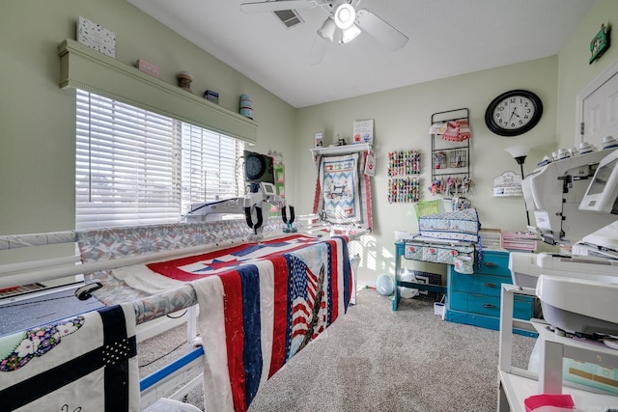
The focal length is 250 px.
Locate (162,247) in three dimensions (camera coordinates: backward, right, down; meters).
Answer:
(-1.24, -0.74, 0.21)

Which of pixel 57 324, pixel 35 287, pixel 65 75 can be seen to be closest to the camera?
pixel 57 324

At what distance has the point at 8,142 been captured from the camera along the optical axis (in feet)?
4.32

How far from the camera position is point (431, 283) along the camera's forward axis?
2.76m

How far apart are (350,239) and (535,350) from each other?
3.54 feet

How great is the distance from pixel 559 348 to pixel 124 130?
2575mm

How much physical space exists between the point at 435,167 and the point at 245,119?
2.19 m

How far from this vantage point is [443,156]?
279 cm

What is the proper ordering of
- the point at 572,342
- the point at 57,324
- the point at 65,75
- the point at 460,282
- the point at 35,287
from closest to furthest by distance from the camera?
the point at 57,324, the point at 572,342, the point at 35,287, the point at 65,75, the point at 460,282

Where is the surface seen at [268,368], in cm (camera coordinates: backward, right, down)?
(-89, -14, 58)

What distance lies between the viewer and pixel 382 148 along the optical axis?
318cm

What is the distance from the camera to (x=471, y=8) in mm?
1792

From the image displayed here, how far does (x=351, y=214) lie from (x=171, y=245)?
238cm

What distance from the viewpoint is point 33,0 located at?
4.51ft

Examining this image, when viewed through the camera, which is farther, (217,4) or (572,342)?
(217,4)

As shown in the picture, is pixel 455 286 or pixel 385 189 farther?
pixel 385 189

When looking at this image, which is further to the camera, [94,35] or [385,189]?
[385,189]

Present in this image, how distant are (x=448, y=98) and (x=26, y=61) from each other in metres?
3.49

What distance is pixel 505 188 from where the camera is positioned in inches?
99.5

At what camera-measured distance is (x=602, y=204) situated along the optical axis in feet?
2.66

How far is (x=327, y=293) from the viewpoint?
126cm

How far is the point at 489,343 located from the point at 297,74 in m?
3.12

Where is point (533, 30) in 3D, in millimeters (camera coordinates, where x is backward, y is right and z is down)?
(-2027, 1845, -1444)
